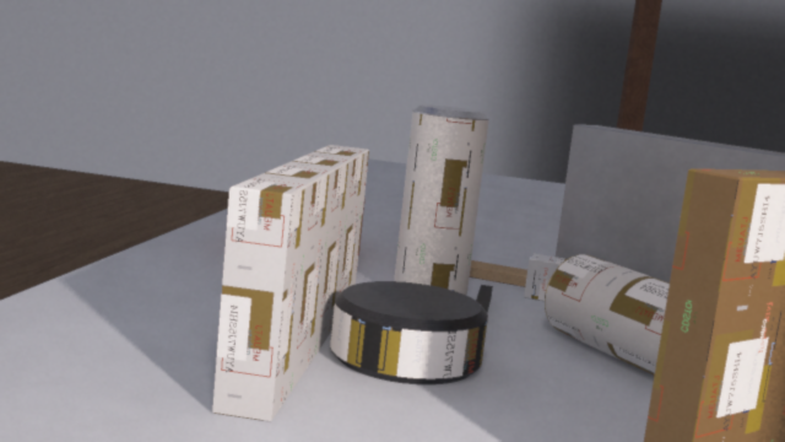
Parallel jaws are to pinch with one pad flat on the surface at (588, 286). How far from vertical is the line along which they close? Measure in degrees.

56

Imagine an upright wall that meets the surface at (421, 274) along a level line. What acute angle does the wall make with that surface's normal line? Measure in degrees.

90

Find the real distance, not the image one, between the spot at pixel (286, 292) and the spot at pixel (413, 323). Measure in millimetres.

88

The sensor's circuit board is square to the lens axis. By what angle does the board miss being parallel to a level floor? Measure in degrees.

80

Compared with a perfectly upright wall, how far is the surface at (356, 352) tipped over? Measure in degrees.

0

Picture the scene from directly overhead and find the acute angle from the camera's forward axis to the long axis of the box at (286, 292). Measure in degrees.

6

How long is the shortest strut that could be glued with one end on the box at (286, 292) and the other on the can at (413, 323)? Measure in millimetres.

5

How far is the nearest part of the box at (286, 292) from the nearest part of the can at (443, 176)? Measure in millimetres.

36

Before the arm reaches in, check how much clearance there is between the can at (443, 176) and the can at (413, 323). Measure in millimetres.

82

